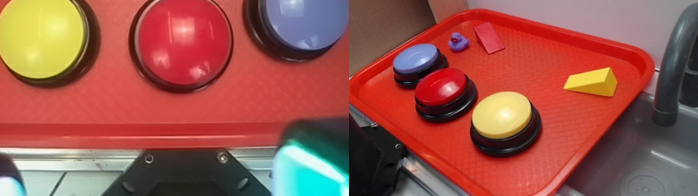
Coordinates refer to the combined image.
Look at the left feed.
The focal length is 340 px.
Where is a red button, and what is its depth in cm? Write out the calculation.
Location: (181, 40)
Edges: (146, 77), (217, 6)
Size in the image = sqrt((217 - 146)^2 + (77 - 6)^2) = 100 px
Real size: about 8.2 cm
Distance from the camera = focal length * real size / size in the image = 340 * 8.2 / 100 = 27.9 cm
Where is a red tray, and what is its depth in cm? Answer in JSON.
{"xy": [152, 129], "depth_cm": 29.0}
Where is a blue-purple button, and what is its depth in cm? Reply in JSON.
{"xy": [300, 9], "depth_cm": 27.1}
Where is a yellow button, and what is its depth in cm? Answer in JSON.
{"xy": [45, 35], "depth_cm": 27.0}
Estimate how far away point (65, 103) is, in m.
0.30
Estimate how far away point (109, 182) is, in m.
0.30
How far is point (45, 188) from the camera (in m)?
0.30
